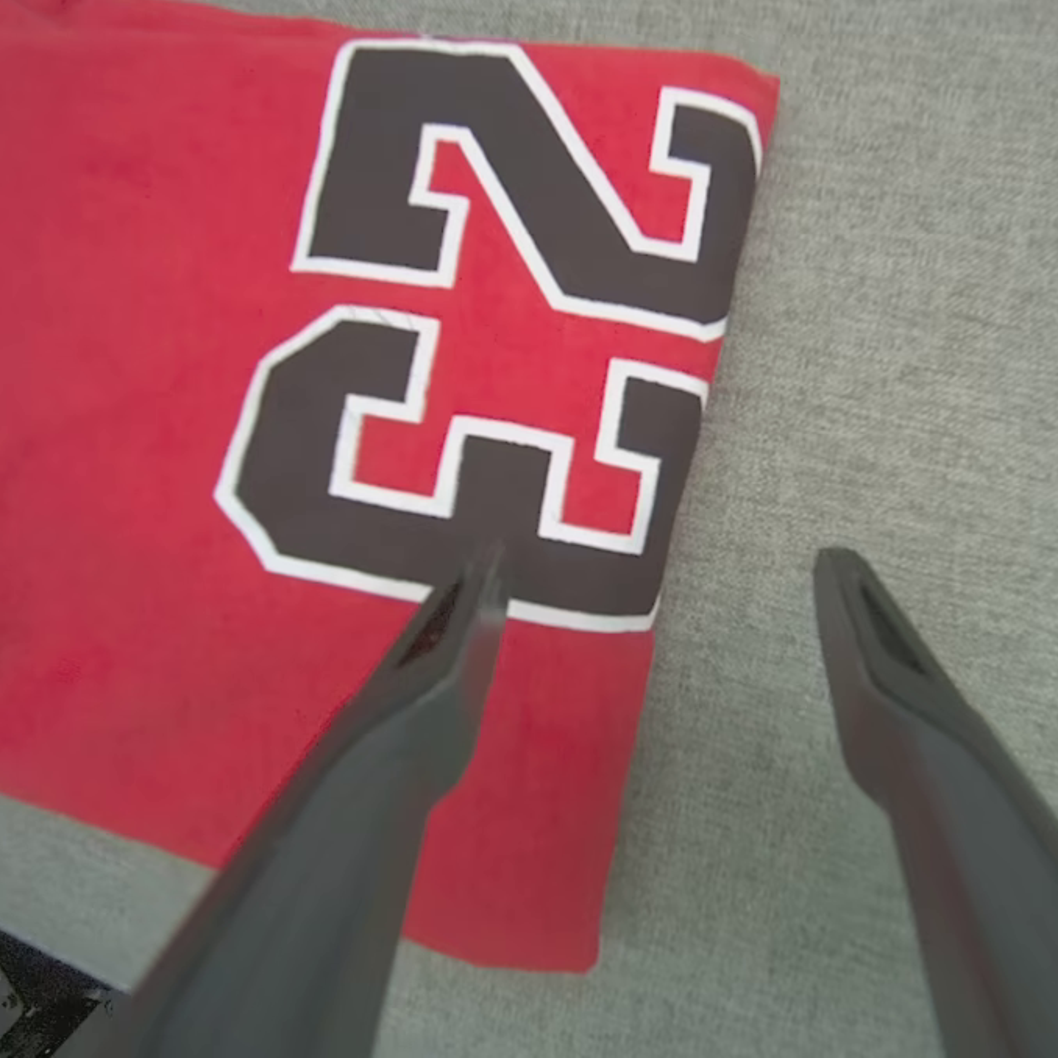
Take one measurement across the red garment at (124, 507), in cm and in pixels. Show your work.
Physical size ≈ 15.5 cm
Opposite edges: (61, 810), (229, 13)
Size in the image = √((229 − 61)² + (810 − 13)²) = 815 px
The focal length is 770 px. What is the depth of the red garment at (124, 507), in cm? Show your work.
Distance = focal length × physical size ÷ size in the image = 770 × 15.5 ÷ 815 = 14.6 cm
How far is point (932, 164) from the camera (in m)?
0.139
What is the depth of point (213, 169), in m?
0.133
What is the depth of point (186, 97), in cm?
13.5
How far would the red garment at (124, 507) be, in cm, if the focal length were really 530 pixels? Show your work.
Distance = focal length × physical size ÷ size in the image = 530 × 15.5 ÷ 815 = 10.1 cm
